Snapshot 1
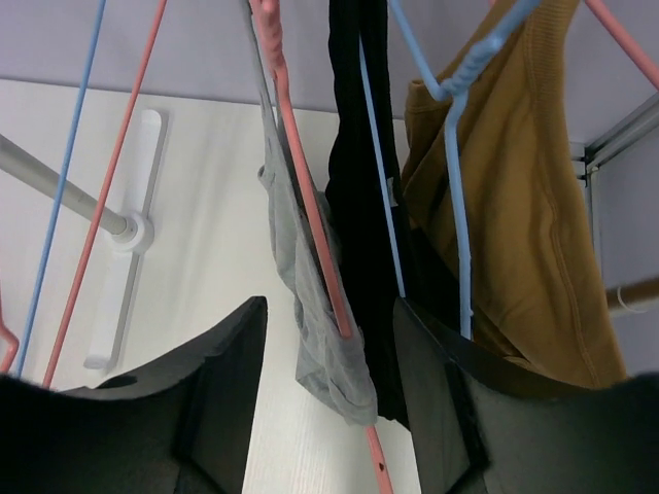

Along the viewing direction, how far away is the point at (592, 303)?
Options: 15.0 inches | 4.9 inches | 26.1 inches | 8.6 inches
8.6 inches
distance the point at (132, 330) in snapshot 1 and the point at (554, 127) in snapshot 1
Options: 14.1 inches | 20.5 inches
20.5 inches
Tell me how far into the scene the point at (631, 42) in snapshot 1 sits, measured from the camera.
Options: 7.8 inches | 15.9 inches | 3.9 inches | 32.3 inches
15.9 inches
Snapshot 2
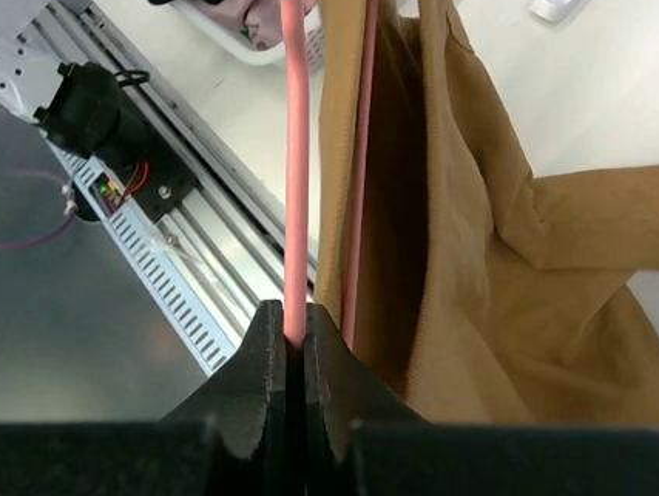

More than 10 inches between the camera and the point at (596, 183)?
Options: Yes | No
Yes
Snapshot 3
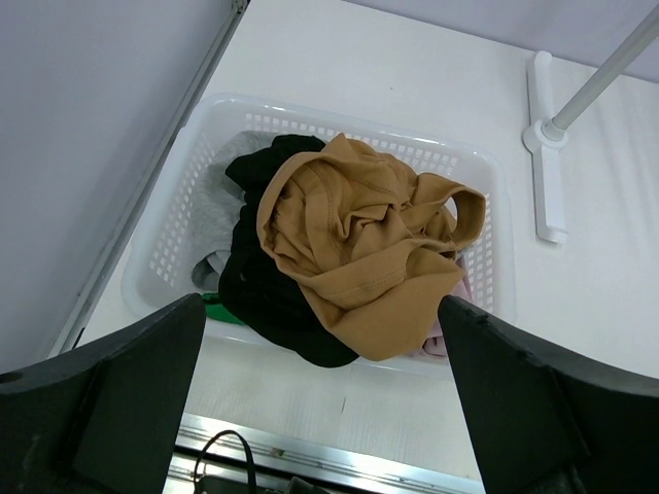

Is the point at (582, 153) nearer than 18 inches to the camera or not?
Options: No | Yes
No
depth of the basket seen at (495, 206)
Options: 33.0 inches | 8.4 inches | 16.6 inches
16.6 inches
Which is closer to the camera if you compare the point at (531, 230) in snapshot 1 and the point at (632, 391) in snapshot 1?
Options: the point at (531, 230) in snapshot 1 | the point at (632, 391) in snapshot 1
the point at (632, 391) in snapshot 1
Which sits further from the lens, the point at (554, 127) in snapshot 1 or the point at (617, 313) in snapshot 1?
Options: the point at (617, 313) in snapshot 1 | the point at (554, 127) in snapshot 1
the point at (617, 313) in snapshot 1
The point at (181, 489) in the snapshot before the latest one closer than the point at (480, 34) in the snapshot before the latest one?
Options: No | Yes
Yes
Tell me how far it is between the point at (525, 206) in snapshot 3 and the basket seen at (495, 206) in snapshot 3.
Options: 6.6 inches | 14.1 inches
6.6 inches
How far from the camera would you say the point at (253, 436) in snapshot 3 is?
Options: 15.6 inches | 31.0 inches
15.6 inches
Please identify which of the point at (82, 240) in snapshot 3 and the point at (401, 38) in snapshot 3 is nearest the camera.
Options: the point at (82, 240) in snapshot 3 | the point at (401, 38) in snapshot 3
the point at (82, 240) in snapshot 3
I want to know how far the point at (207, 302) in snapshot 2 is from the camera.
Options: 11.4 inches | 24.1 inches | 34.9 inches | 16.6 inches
24.1 inches
